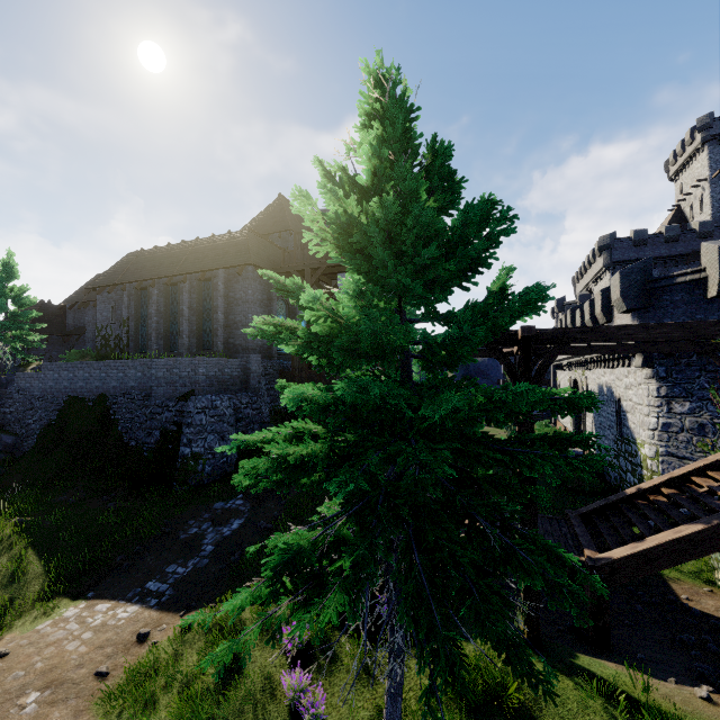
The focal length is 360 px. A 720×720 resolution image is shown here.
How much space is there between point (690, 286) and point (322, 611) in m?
18.3

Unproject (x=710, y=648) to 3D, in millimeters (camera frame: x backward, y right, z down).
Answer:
(-8438, 8213, 6763)

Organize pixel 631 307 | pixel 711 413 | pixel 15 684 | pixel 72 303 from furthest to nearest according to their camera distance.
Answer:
pixel 72 303, pixel 631 307, pixel 711 413, pixel 15 684

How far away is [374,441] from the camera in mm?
4352

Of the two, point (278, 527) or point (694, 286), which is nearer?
point (278, 527)

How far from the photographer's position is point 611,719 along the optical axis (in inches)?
228

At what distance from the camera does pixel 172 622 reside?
928 cm

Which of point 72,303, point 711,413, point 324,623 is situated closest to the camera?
point 324,623

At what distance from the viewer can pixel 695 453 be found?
1458cm

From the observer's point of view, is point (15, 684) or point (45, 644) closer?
point (15, 684)

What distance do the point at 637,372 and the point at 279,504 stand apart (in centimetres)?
1765

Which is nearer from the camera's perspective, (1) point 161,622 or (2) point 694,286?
(1) point 161,622

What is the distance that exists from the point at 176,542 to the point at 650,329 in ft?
49.0

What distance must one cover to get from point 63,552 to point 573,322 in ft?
110

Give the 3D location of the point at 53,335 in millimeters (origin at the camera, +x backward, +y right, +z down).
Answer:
(-33469, -28501, -2249)

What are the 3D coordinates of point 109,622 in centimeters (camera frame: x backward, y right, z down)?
(-945, -657, 689)

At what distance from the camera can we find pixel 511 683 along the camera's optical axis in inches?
246

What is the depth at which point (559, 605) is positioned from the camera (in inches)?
143

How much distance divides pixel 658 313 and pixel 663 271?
3589 centimetres

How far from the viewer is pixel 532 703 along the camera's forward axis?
20.2ft

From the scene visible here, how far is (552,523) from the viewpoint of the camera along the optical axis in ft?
35.2

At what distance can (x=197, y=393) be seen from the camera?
18.0 m

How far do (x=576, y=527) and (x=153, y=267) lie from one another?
29.1 m
